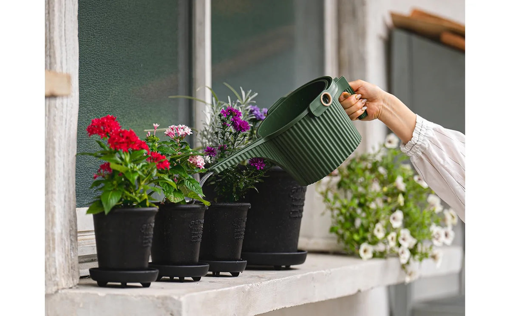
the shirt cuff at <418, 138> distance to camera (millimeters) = 1960
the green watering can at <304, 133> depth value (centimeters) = 176.6
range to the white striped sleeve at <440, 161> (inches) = 76.7
